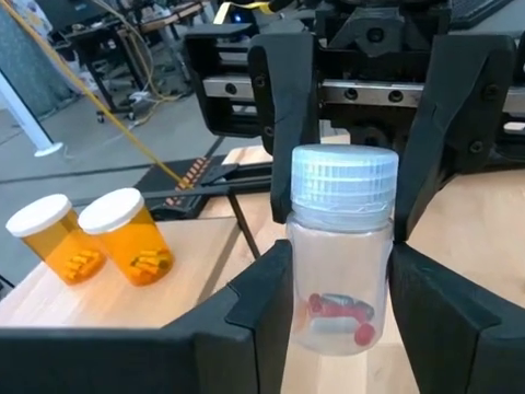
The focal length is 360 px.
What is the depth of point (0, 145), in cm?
417.7
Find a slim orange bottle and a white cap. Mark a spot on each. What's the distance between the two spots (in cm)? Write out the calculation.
Slim orange bottle: at (115, 219), depth ≈ 24.1 cm
White cap: at (33, 219), depth ≈ 26.8 cm
Gap across the image ≈ 7.8 cm
Depth gap = 26.8 - 24.1 = 2.7 cm
Total distance = √(gap across the image² + depth gap²) = √(7.8² + 2.7²) = 8.3 cm
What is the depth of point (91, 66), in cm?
377.1
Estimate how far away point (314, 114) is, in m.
0.13
